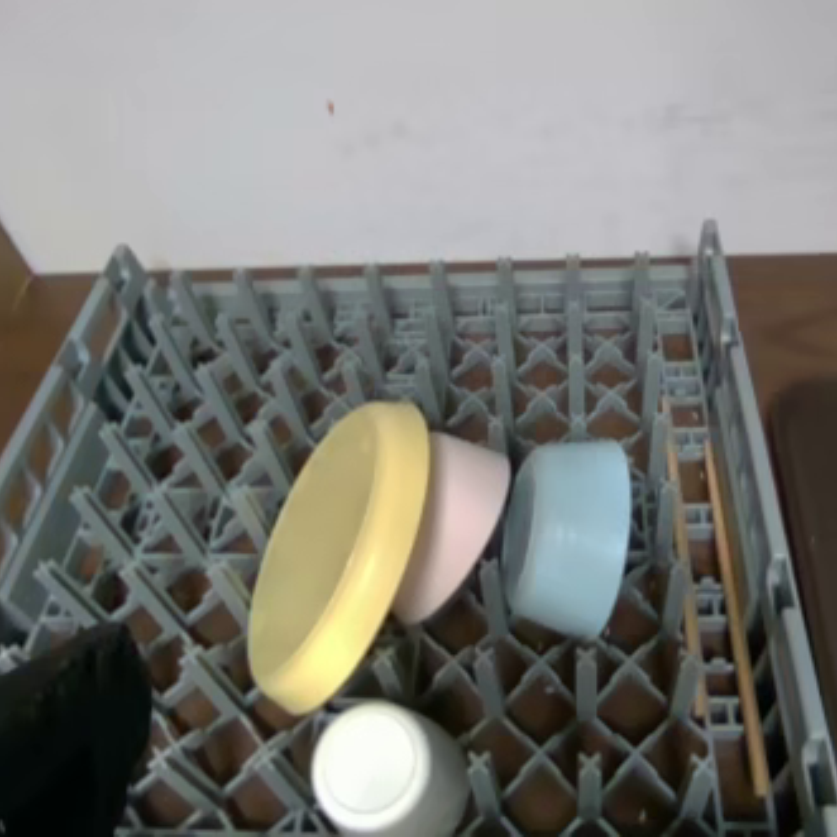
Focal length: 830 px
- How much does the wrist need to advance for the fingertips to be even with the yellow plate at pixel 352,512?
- roughly 0.288 m
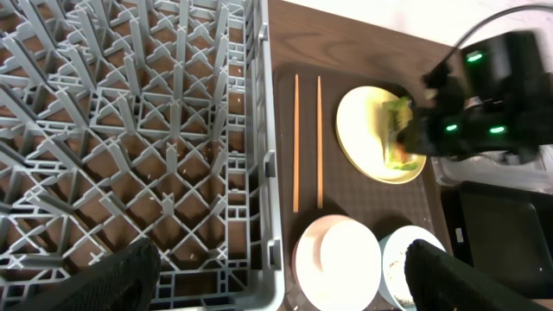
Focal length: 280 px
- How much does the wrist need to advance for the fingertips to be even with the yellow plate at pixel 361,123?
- roughly 0.401 m
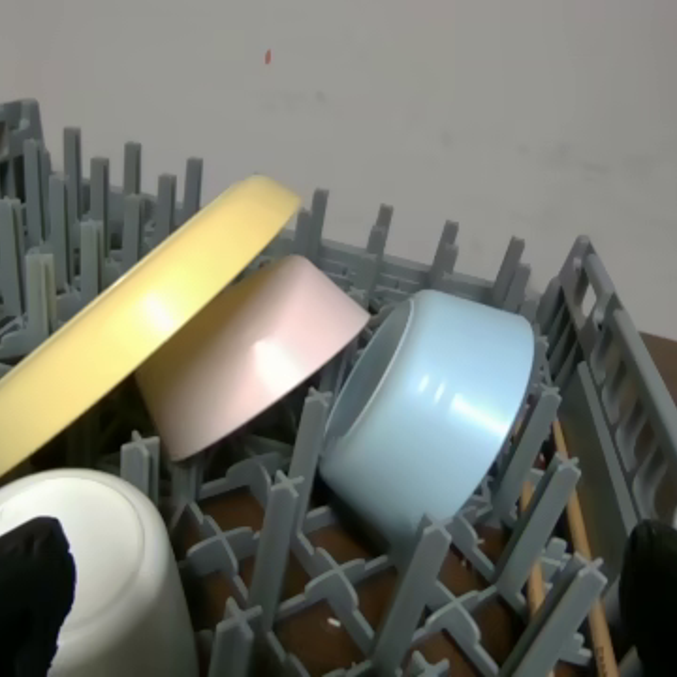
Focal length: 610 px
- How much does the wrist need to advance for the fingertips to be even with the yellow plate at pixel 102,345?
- roughly 0.094 m
